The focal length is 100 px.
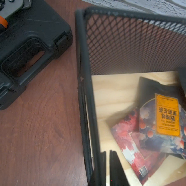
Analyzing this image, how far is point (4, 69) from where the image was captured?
0.238 metres

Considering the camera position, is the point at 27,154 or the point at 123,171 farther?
the point at 27,154

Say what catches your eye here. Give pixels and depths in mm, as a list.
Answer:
- orange label [167, 116]: 135 mm
- black tool case [10, 53]: 235 mm

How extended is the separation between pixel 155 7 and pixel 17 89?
1.619 ft

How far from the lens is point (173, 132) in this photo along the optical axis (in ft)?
0.431

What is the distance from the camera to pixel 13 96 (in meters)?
0.256

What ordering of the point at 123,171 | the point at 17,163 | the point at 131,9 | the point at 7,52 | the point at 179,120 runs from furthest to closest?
1. the point at 131,9
2. the point at 17,163
3. the point at 7,52
4. the point at 179,120
5. the point at 123,171

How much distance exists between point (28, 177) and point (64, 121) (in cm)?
14.1

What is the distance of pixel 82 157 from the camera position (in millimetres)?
286

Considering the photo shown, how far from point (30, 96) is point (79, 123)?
137mm

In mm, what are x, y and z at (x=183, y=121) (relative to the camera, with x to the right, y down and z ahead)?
(134, 40, 135)

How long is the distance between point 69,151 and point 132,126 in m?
0.207

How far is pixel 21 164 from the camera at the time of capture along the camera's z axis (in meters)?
0.275

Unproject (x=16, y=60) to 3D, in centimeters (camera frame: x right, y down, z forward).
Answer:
(-16.3, -6.7, 25.6)

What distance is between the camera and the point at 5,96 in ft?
0.774

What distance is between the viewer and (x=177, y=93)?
151mm

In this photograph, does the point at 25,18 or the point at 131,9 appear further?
the point at 131,9

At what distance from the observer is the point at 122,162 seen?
141mm
